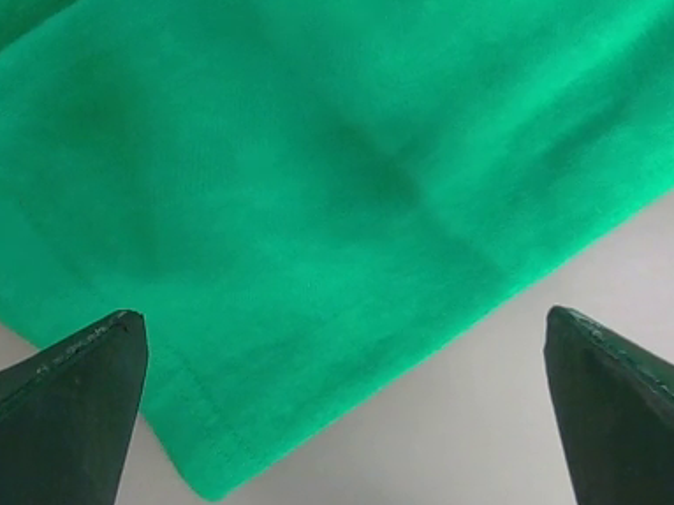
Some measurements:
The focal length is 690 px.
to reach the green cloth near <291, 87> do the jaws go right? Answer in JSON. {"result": false}
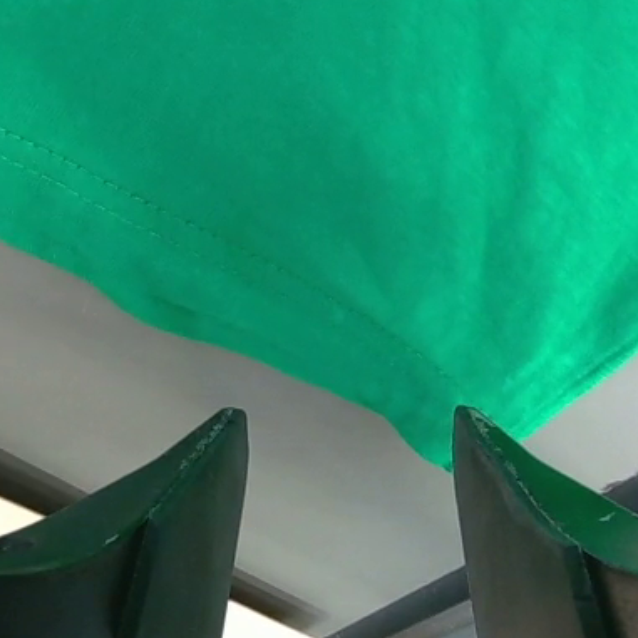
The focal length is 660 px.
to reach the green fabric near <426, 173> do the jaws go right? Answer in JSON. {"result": true}
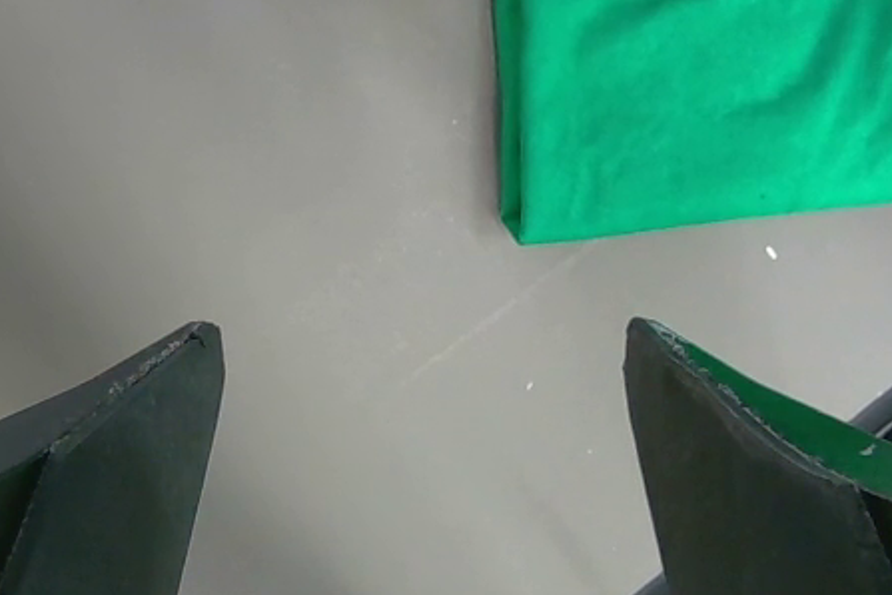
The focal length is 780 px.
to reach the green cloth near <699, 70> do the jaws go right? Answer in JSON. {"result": true}
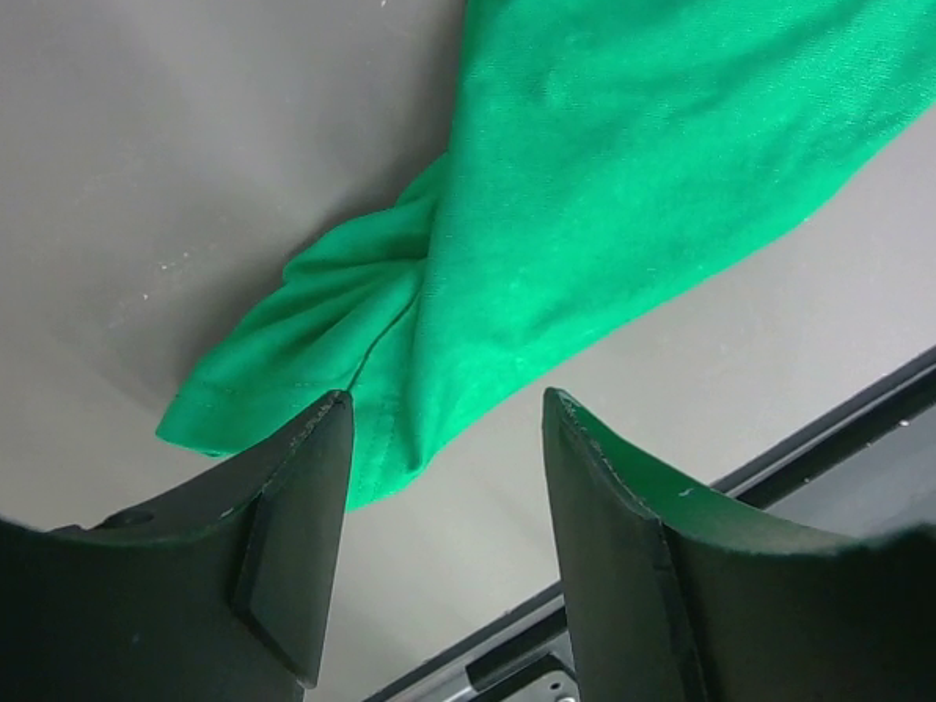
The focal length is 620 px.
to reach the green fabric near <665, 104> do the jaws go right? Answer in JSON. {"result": true}
